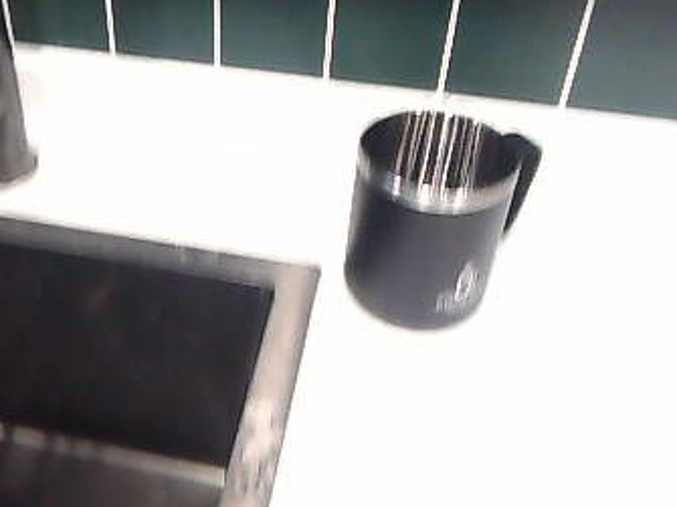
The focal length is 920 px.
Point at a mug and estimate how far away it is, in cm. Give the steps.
Pixel: (447, 160)
Endpoints: (392, 322), (461, 115)
Size in pixels = sqrt((461 - 392)**2 + (322 - 115)**2) = 218 px
Actual size ~ 12.3 cm
Distance from the camera = focal length * actual size / size in pixels = 920 * 12.3 / 218 = 51.9 cm
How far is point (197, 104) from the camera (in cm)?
65.6
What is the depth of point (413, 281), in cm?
50.0
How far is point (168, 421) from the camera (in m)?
0.665
